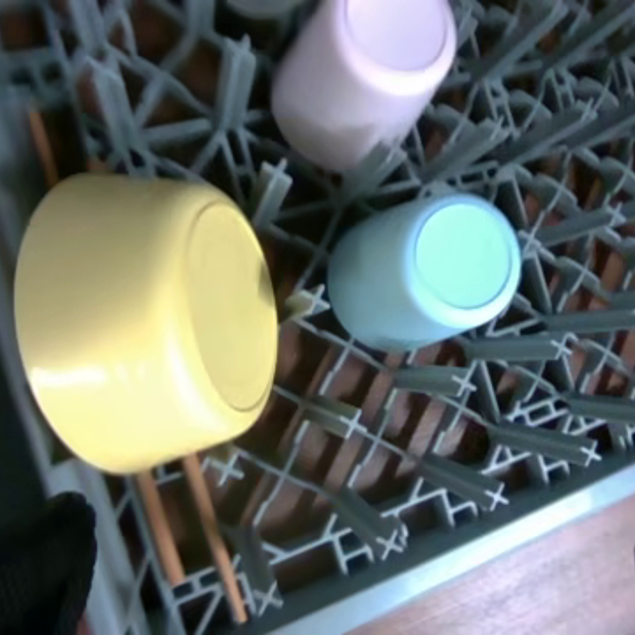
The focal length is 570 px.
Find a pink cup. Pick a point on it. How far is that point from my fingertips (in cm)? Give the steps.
Where the fingertips would meet: at (362, 526), depth ≈ 9.5 cm
Pink cup: at (360, 73), depth ≈ 24.0 cm
Ahead = object depth − fingertip depth = 24.0 − 9.5 = 14.5 cm
Right of the fingertips ≈ -0.1 cm
Down from the fingertips ≈ -13.7 cm
Distance = √(ahead² + right² + down²) = √(14.5² + (-0.1)² + (-13.7)²) = 19.9 cm
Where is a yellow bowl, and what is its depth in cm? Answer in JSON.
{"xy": [141, 318], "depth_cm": 17.5}
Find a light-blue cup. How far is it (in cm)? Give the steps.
Position in the image: (425, 270)
Edge pixels: (401, 204), (445, 337)
Span in pixels = √((445 − 401)² + (337 − 204)²) = 140 px
Real span ≈ 6.0 cm
Distance = focal length × real span ÷ span in pixels = 570 × 6.0 ÷ 140 = 24.4 cm
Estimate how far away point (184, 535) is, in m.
0.299
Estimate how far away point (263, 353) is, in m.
0.246
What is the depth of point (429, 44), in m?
0.243
